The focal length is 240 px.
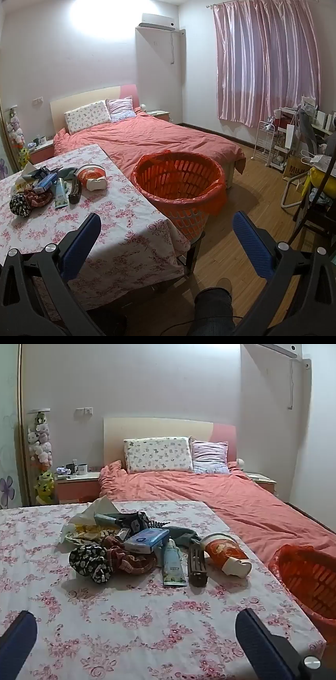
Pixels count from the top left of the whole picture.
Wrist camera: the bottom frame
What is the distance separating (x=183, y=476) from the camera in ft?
7.333

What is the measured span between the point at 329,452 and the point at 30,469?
3.494 m

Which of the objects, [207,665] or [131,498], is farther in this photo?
[131,498]

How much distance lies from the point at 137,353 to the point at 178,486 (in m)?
1.559

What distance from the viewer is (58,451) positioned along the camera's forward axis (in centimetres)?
231.6

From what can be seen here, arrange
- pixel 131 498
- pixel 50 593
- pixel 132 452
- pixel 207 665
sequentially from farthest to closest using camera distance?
pixel 132 452
pixel 131 498
pixel 50 593
pixel 207 665

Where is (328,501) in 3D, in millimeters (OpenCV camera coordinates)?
(2031, -214, 2551)

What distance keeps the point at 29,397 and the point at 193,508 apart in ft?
7.662

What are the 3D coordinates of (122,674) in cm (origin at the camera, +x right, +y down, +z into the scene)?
(-4.5, 17.0, 20.9)

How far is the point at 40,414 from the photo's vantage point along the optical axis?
200.3 centimetres

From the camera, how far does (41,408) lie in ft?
6.923

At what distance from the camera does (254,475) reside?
285.1cm

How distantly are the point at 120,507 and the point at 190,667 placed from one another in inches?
20.30

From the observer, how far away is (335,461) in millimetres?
2404

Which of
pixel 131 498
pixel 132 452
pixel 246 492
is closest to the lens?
pixel 131 498

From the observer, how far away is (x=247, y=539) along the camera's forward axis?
1.144m

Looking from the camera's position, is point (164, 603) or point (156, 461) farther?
point (156, 461)

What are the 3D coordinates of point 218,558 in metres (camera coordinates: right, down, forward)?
(0.086, 0.078, 0.399)

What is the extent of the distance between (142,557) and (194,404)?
2.508 metres

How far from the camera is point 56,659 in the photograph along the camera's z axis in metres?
0.209

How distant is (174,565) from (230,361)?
9.485 ft

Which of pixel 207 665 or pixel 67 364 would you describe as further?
pixel 67 364

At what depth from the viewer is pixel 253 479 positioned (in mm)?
2580
